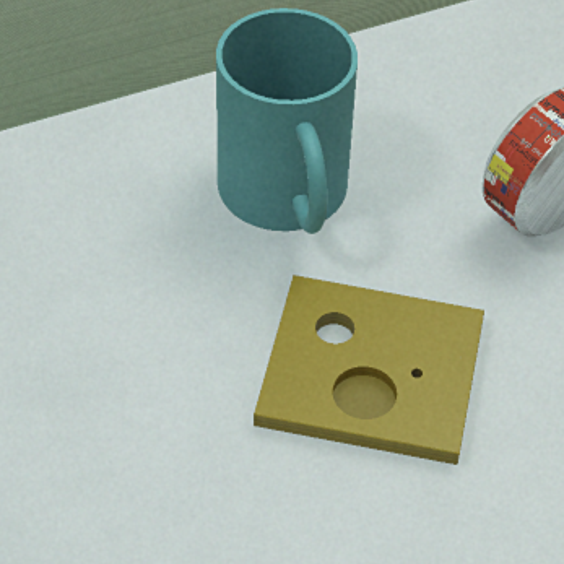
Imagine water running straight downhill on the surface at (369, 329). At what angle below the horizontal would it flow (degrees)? 0
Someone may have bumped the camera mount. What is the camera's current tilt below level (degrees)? 50
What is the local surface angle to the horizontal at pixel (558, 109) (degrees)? 5
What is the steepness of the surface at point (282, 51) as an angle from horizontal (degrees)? 90
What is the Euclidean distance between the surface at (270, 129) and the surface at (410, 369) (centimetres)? 15
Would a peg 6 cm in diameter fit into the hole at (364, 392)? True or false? false
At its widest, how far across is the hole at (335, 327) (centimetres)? 2
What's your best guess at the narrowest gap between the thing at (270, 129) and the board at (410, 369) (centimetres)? 2
